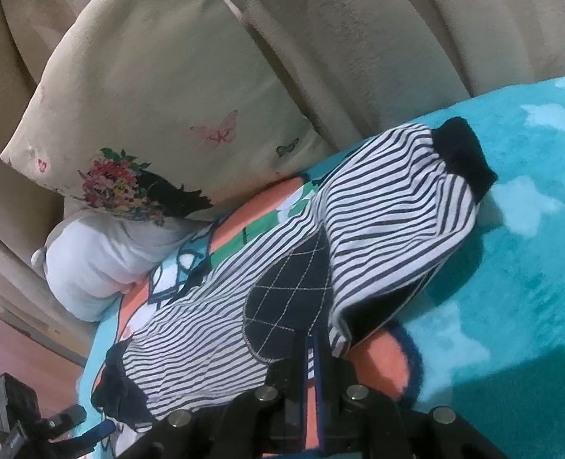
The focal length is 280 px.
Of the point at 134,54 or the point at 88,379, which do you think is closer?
the point at 134,54

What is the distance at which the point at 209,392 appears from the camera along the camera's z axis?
18.2 centimetres

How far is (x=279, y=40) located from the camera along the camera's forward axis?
8.56 inches

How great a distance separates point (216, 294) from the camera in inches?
10.07

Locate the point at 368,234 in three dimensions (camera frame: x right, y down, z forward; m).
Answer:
(0.048, 0.002, 0.151)

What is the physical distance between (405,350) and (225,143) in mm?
225

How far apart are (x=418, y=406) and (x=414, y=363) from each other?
23 millimetres

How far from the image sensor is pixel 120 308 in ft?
1.462

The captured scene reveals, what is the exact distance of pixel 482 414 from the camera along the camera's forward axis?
79mm

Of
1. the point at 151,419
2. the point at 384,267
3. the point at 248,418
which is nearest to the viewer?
the point at 248,418

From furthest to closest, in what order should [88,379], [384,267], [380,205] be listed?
[88,379], [380,205], [384,267]

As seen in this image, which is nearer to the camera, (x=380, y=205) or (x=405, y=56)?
(x=380, y=205)

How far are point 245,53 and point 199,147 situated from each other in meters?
0.095

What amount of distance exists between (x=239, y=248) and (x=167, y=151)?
11.9cm

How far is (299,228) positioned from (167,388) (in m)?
0.192

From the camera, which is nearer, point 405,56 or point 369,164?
point 369,164

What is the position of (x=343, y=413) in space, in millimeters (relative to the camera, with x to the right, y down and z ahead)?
(17, 52, 66)

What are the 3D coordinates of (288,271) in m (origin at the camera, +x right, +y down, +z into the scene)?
(0.004, 0.032, 0.212)

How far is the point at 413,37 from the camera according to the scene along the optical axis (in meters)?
0.197

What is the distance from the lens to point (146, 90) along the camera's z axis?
0.624 feet

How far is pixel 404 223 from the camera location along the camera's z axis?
143mm

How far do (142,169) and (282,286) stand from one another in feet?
0.590

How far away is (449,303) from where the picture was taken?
125mm
